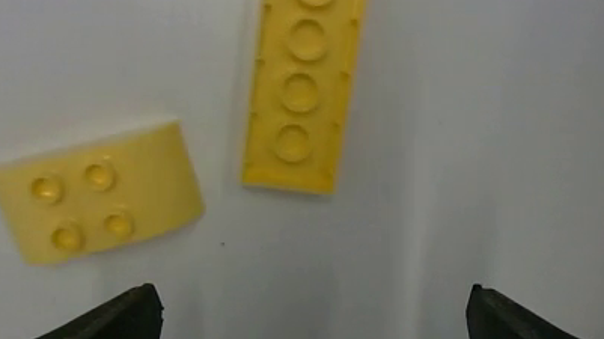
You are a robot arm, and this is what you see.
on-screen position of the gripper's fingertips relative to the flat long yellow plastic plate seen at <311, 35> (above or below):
Below
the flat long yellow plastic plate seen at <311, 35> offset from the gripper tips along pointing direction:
8.0 cm
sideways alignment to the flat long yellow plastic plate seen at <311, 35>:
Left 0.1 cm
